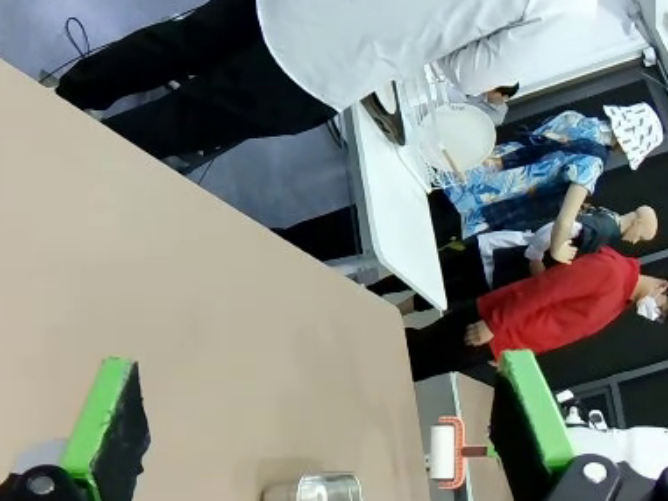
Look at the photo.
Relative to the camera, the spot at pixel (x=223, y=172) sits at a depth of 2.46 m.
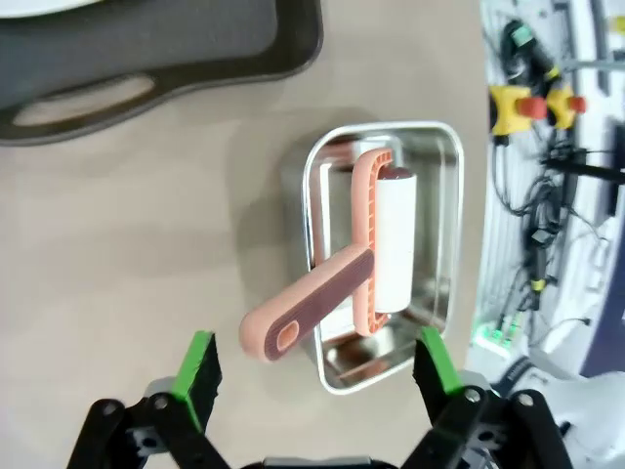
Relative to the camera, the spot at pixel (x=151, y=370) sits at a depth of 0.23 m.
